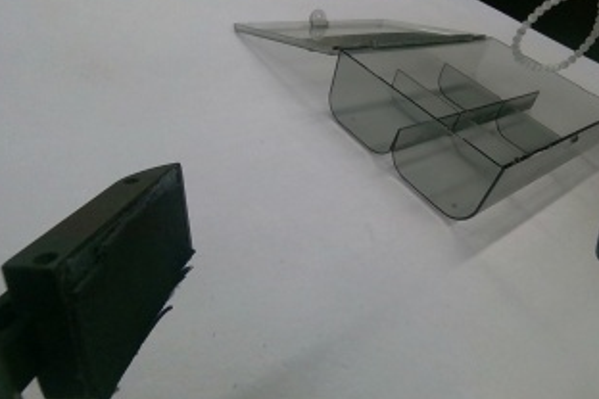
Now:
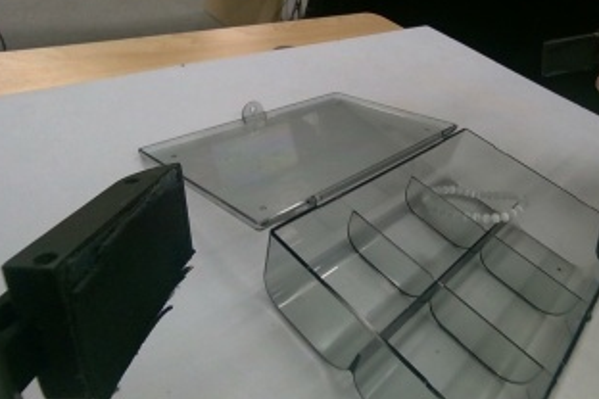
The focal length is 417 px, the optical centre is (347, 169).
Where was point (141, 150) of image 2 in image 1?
[236, 24]
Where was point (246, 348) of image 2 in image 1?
[314, 134]
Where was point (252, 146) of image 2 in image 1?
[318, 37]
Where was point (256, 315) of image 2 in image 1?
[321, 122]
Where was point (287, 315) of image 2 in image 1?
[344, 124]
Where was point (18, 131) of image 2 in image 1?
[146, 2]
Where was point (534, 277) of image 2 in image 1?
[540, 148]
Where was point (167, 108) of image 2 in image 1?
[252, 8]
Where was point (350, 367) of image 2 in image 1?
[391, 147]
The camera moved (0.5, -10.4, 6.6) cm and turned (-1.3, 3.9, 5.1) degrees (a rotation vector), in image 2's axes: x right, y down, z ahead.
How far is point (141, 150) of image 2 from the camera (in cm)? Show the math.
In image 1: (236, 24)
Lens distortion: small
Corrected for the turn = (236, 24) rotated by (1.3, -3.9, -5.1) degrees = (191, 22)
Parallax in y = 22 - 150 = -128 px
Pixels from centre = 22 - 169 = -147 px
Depth = (focal length · move down - pixels from centre · move ahead) / parallax = (417 · (-10.4) - (-147) · 6.6) / (-128) = (-4336.8 - (-970.2)) / (-128) = -3366.6 / (-128) = 26.3 cm
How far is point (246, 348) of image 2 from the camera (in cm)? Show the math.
In image 1: (314, 134)
Lens distortion: small
Corrected for the turn = (314, 134) rotated by (1.3, -3.9, -5.1) degrees = (282, 129)
Parallax in y = 129 - 348 = -219 px
Pixels from centre = 129 - 169 = -40 px
Depth = (focal length · move down - pixels from centre · move ahead) / parallax = (417 · (-10.4) - (-40) · 6.6) / (-219) = (-4336.8 - (-264)) / (-219) = -4072.8 / (-219) = 18.6 cm
